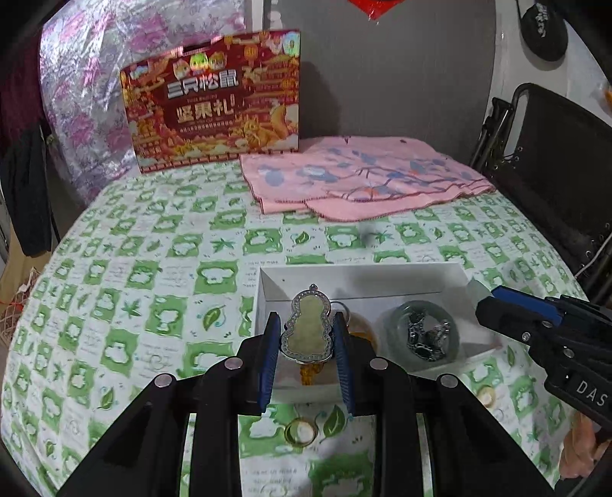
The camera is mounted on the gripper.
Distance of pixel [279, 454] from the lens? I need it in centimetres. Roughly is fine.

12 centimetres

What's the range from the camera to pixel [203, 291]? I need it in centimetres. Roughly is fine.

21 centimetres

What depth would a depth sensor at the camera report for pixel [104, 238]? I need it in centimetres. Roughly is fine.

26 centimetres

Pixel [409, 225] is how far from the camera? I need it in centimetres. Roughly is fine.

30 centimetres

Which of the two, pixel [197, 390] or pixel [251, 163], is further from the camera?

pixel [251, 163]

